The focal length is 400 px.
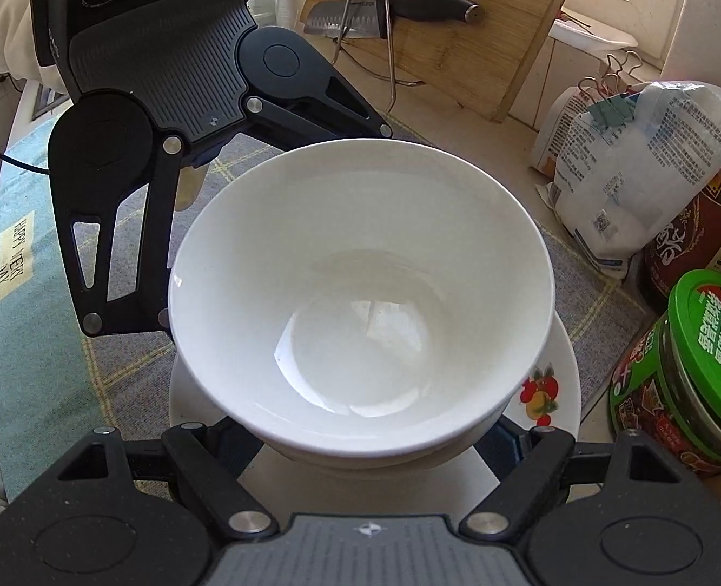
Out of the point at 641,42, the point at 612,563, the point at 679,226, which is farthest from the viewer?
the point at 641,42

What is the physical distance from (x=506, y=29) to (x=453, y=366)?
267 mm

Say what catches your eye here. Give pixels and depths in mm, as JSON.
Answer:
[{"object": "white plate", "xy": [557, 390], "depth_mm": 159}]

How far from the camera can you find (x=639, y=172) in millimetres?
200

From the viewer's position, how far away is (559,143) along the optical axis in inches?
11.37

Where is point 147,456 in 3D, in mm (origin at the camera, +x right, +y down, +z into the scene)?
(-52, 39, 83)

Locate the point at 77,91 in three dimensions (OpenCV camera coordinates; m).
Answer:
(-0.103, -0.075, 0.106)

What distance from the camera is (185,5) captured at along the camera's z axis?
4.58 inches

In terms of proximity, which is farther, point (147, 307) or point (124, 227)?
point (124, 227)

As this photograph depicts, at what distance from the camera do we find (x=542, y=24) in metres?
0.222

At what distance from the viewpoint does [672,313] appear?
143mm

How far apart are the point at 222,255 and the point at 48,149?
79mm

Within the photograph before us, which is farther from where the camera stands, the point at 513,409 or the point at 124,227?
the point at 124,227

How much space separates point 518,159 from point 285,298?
28.7 centimetres

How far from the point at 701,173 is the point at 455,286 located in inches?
6.75

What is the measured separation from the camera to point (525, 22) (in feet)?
0.753

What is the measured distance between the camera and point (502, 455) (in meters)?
0.101

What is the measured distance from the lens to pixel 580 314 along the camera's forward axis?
0.757ft
